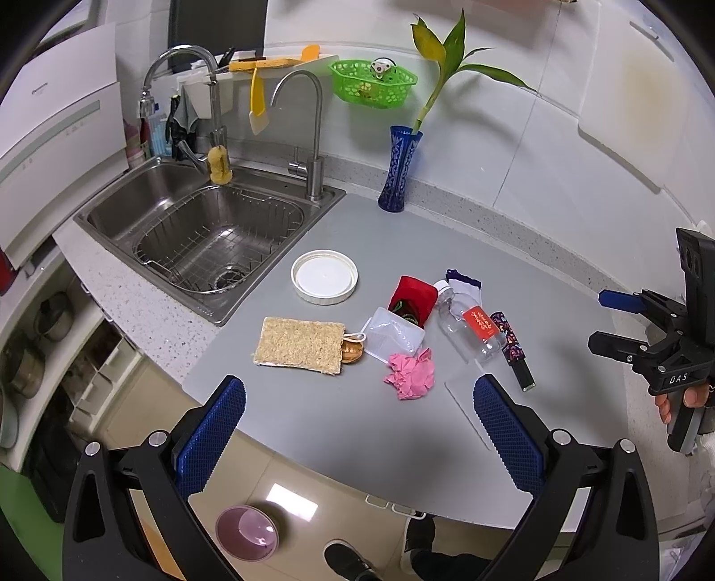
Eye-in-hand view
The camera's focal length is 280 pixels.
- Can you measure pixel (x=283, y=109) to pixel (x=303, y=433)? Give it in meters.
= 0.667
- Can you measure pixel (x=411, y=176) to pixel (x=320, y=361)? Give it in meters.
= 0.446
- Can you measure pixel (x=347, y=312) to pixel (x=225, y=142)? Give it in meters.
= 0.508
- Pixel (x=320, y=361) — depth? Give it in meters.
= 0.303
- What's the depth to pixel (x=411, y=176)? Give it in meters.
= 0.545
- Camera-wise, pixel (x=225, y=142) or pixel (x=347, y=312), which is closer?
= pixel (x=347, y=312)
